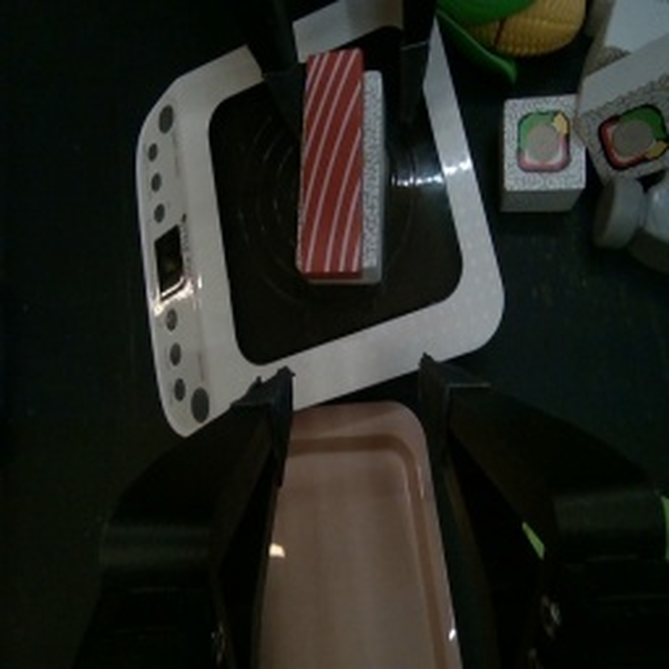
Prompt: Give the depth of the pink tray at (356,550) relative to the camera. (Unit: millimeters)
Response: 212

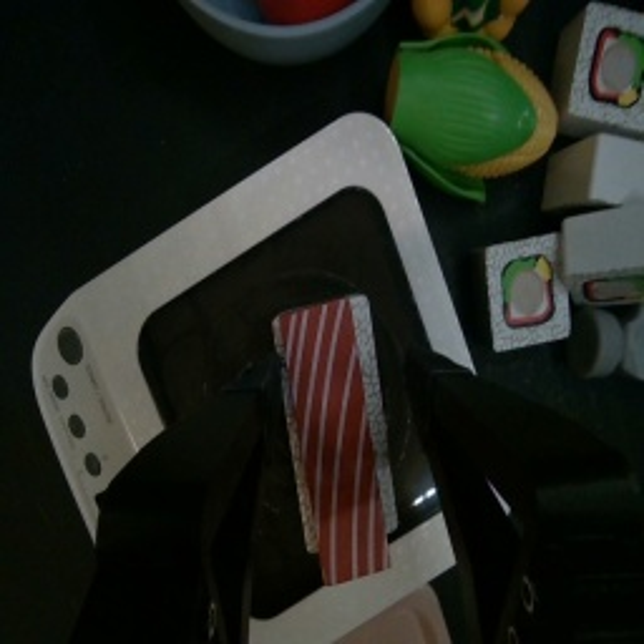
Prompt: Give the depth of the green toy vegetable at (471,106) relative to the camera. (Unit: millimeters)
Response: 156

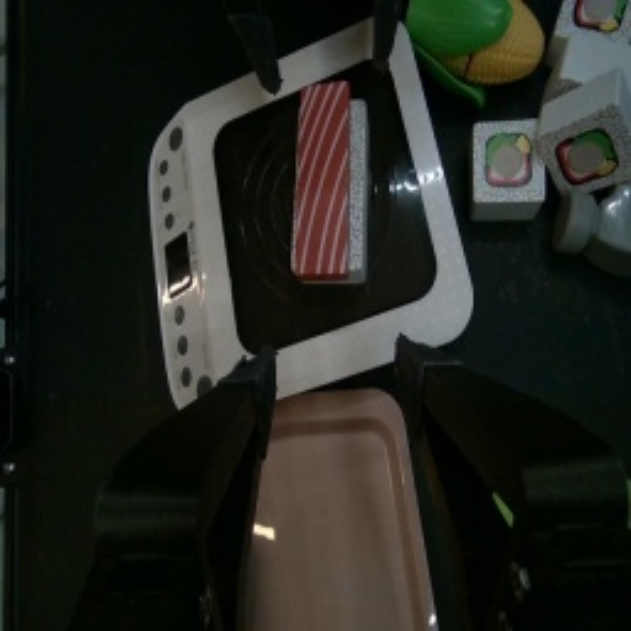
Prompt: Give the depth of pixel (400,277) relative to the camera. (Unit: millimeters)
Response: 207

